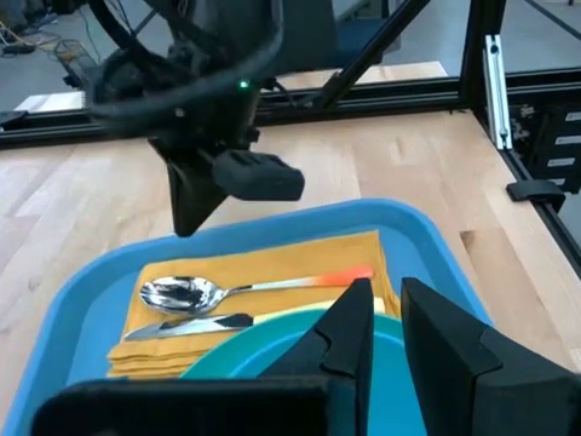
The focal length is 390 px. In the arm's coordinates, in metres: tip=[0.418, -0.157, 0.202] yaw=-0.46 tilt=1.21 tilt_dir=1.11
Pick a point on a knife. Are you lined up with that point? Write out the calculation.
Knife: at (188, 326)
Going straight down, the gripper lands: below the image
Error right in the image ≈ -0.145 m
Error up in the image ≈ 0.122 m
Image right, in the arm's axes = (cos(yaw), sin(yaw)) = (cos(-0.46), sin(-0.46)) = (0.896, -0.444)
Image up, in the arm's axes = (-sin(yaw), cos(yaw)) = (0.444, 0.896)
Move = error right * image right + error up * image up = -0.145 * (0.896, -0.444) + 0.122 * (0.444, 0.896) = (-0.076, 0.174) m
Target = tip + move = (0.418, -0.157) + (-0.076, 0.174) = (0.342, 0.017) m
Length of the move = sqrt((-0.076)^2 + 0.174^2) = 0.190 m
Lined up (within 0.02 m)? 0.190 >= 0.02, so no
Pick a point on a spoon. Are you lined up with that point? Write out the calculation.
Spoon: at (216, 291)
Going straight down, the gripper lands: below the image
Error right in the image ≈ -0.128 m
Error up in the image ≈ 0.155 m
Image right, in the arm's axes = (cos(yaw), sin(yaw)) = (cos(-0.46), sin(-0.46)) = (0.896, -0.444)
Image up, in the arm's axes = (-sin(yaw), cos(yaw)) = (0.444, 0.896)
Move = error right * image right + error up * image up = -0.128 * (0.896, -0.444) + 0.155 * (0.444, 0.896) = (-0.046, 0.196) m
Target = tip + move = (0.418, -0.157) + (-0.046, 0.196) = (0.372, 0.039) m
Length of the move = sqrt((-0.046)^2 + 0.196^2) = 0.201 m
Lined up (within 0.02 m)? 0.201 >= 0.02, so no
